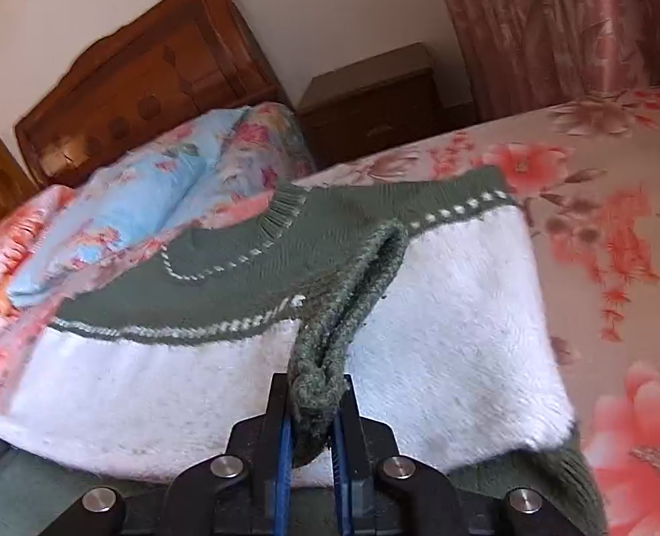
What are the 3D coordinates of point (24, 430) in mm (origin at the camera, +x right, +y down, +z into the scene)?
(-237, 126, 240)

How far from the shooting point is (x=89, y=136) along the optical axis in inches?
67.06

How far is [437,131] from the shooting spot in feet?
4.224

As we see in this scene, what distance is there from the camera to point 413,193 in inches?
10.06

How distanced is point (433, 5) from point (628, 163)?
140.5 cm

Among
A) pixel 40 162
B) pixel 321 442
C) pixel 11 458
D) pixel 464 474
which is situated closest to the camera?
pixel 321 442

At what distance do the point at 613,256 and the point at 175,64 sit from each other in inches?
67.27

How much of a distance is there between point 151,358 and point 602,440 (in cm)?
24.9

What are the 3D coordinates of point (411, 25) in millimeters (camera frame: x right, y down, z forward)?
(318, -916, 1352)

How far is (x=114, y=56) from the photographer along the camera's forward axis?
4.821 feet

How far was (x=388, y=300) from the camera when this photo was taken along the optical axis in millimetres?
199

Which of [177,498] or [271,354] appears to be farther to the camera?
[271,354]

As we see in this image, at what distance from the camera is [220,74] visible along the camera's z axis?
1470 millimetres

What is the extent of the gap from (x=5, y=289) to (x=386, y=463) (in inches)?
55.74

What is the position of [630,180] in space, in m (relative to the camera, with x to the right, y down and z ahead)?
(0.193, -0.057, 0.210)

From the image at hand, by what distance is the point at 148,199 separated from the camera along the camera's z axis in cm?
99.3

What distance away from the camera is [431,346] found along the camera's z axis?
0.544ft

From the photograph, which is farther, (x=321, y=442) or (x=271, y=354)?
(x=271, y=354)

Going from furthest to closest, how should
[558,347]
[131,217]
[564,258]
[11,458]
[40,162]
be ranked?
[40,162], [131,217], [11,458], [564,258], [558,347]

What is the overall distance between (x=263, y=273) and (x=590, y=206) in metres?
0.215

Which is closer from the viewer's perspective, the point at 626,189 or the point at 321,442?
the point at 321,442

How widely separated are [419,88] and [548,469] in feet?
4.177

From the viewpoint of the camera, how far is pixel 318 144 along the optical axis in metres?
1.381
